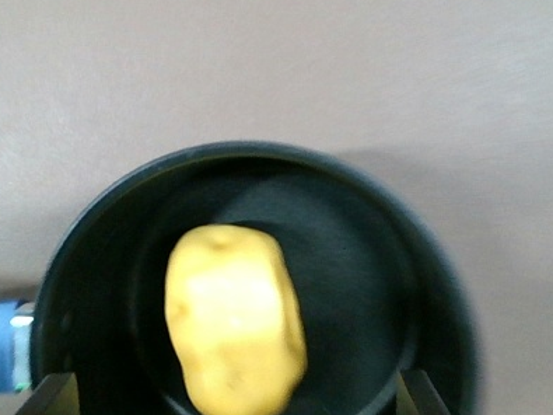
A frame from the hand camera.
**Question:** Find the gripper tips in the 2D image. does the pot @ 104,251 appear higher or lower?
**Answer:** higher

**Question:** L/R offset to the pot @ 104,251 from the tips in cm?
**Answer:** 6.3cm left

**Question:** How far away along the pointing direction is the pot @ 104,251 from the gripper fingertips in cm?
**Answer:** 7.9cm

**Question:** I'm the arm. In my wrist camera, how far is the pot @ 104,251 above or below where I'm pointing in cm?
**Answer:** 2.1cm up

